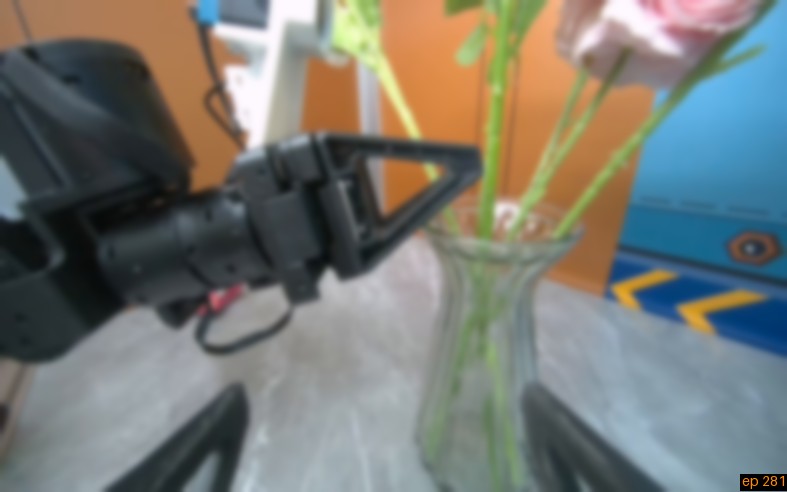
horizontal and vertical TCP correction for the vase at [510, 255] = 6.7 centimeters to the right, 1.6 centimeters up
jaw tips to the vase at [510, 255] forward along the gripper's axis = 6.1 centimeters
